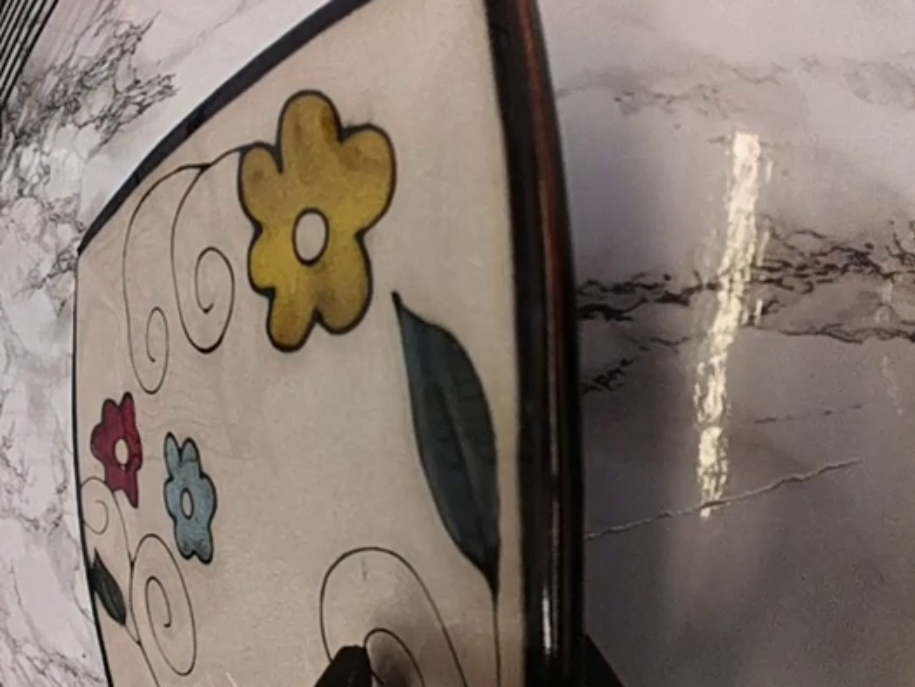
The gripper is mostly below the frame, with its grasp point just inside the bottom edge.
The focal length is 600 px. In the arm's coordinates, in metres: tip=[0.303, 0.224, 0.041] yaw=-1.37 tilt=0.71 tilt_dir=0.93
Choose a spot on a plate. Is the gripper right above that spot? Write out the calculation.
Plate: at (305, 422)
Where the gripper would land: (453, 670)
Offset right in the image ≈ -0.029 m
Offset up in the image ≈ 0.042 m
Image right, in the arm's axes = (cos(yaw), sin(yaw)) = (cos(-1.37), sin(-1.37)) = (0.199, -0.980)
Image up, in the arm's axes = (-sin(yaw), cos(yaw)) = (0.980, 0.199)
Move = offset right × image right + offset up × image up = -0.029 × (0.199, -0.980) + 0.042 × (0.980, 0.199) = (0.035, 0.037) m
Target = tip + move = (0.303, 0.224) + (0.035, 0.037) = (0.338, 0.261) m
Length of the move = √(0.035² + 0.037²) = 0.051 m
Lined up (within 0.02 m)? 0.051 ≥ 0.02, so no
